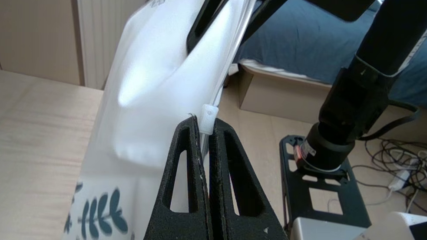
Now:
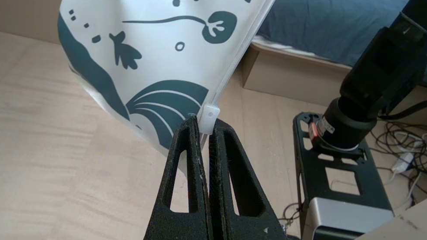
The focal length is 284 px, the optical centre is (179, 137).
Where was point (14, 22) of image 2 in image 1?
[19, 63]
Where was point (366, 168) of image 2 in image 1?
[349, 188]
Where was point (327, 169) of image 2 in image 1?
[311, 190]
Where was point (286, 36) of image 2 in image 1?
[278, 60]
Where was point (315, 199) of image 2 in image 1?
[298, 219]
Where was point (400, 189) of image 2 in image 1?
[397, 206]
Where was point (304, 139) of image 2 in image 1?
[289, 161]
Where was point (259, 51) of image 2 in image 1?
[253, 74]
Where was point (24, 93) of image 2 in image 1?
[26, 127]
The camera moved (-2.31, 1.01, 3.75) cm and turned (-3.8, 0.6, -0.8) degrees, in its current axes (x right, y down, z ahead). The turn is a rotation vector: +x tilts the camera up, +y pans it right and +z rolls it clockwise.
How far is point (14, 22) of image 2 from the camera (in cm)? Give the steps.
Same point in image 1: (19, 63)
Lens distortion: small
Corrected for the turn = (19, 63) rotated by (3.8, -0.6, 0.8) degrees = (13, 40)
Parallax in y = 40 - 22 = 18 px
Pixels from centre = 40 - 137 = -97 px
Depth = (focal length * move down - pixels from centre * move ahead) / parallax = (284 * 1.01 - (-97) * 3.75) / 18 = (286.84 - (-363.75)) / 18 = 650.59 / 18 = 36.1 cm
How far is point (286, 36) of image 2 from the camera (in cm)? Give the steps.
Same point in image 1: (278, 60)
Lens distortion: small
Corrected for the turn = (278, 60) rotated by (3.8, -0.6, 0.8) degrees = (278, 41)
Parallax in x = 278 - 286 = -8 px, too small to triangulate
Estimated depth ~ 127.2 cm
